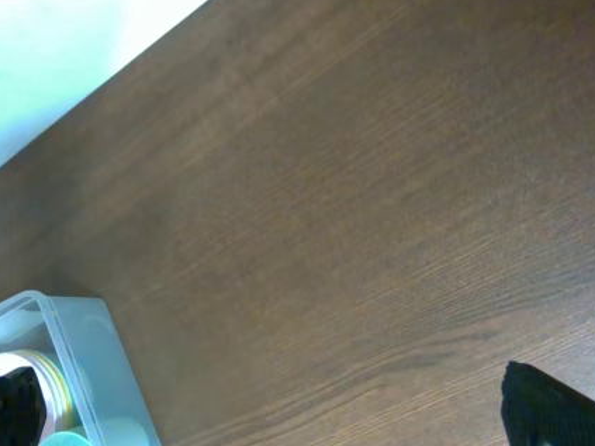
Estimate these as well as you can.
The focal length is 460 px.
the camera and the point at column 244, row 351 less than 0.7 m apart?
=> Yes
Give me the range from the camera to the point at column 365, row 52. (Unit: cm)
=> Around 43.0 cm
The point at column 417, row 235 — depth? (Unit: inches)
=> Around 15.7 in
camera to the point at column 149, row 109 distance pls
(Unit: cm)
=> Around 48.8 cm
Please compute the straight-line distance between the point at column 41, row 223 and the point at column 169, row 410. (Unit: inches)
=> Around 10.4 in
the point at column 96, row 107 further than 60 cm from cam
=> No
